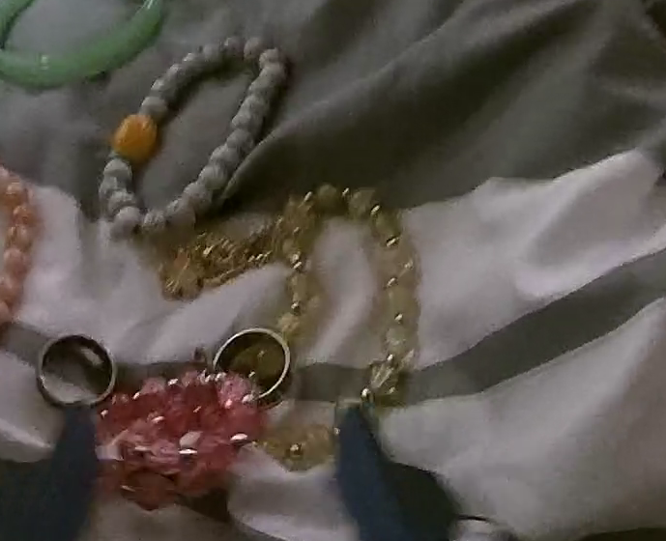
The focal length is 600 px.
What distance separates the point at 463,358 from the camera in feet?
0.404

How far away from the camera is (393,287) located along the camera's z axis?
0.481 feet

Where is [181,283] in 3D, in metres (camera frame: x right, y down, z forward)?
(-0.040, 0.003, 0.156)

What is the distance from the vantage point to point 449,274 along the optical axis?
137mm

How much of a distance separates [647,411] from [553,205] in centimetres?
4.7

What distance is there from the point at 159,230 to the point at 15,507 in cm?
9.2

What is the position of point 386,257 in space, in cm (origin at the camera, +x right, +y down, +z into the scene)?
(1.4, -0.3, 15.1)

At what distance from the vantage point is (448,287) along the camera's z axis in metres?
0.136

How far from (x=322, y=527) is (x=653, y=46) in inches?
5.44

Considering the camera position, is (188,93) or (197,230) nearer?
(197,230)

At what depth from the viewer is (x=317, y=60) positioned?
18.0 cm

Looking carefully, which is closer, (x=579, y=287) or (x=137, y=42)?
(x=579, y=287)

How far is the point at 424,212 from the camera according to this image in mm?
152

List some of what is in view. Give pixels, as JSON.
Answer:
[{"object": "pink crystal bracelet", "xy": [183, 435]}]

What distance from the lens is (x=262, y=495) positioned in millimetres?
113

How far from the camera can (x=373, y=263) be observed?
0.151 m

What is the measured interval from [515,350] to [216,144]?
0.108m

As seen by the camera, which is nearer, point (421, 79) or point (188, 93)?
point (421, 79)
